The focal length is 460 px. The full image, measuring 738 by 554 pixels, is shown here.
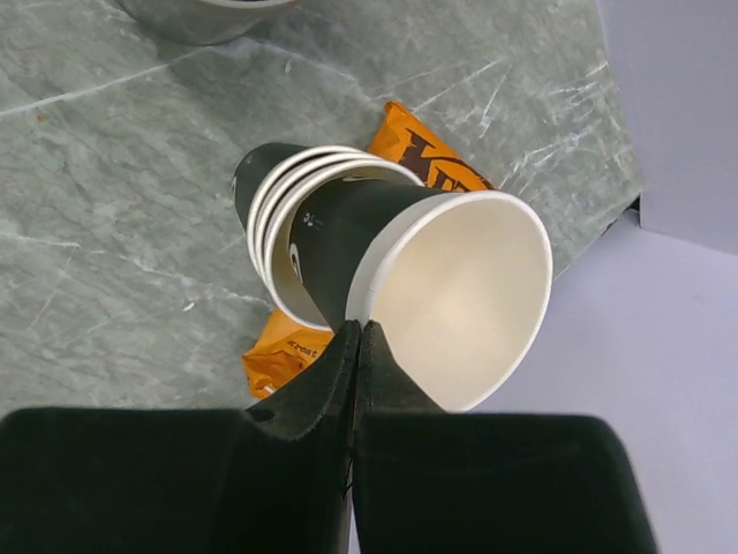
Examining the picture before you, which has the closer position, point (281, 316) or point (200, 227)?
point (200, 227)

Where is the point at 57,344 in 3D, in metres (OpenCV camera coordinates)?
(-0.221, 0.048, 0.309)

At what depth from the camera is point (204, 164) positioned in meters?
0.309

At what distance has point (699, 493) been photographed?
351mm

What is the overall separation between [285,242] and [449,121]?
22.6cm

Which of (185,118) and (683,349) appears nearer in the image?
(185,118)

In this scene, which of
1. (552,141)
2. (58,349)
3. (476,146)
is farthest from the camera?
(552,141)

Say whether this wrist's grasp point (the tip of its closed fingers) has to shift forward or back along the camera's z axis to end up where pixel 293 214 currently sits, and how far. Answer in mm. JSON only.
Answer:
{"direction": "forward", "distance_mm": 58}

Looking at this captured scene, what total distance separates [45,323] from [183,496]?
0.344 meters

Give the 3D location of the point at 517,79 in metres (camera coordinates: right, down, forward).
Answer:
(0.121, -0.170, 0.392)

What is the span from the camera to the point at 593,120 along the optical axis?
1.464 feet

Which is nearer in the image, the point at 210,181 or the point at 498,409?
the point at 210,181

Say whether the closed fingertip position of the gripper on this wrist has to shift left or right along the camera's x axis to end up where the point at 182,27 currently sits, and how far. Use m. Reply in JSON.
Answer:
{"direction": "left", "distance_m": 0.097}

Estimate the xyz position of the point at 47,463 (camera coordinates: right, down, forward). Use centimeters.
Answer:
(-2.3, 1.3, 3.2)

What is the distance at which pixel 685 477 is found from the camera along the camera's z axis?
362 mm

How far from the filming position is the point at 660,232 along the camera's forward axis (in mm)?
526

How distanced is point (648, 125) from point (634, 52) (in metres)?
0.077

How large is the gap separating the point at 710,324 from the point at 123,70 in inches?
20.64

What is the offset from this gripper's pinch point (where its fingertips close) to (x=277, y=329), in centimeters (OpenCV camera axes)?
(-7.2, 2.4, 20.2)

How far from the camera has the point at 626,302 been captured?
492 millimetres

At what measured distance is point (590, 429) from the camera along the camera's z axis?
0.110 ft

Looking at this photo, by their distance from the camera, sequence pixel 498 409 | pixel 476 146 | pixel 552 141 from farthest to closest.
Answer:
pixel 498 409 → pixel 552 141 → pixel 476 146

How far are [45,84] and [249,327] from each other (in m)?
0.206

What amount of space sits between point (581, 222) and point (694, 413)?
8.33 inches

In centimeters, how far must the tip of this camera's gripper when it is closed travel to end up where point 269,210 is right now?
8.1

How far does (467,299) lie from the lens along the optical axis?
0.626ft

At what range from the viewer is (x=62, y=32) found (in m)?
0.253
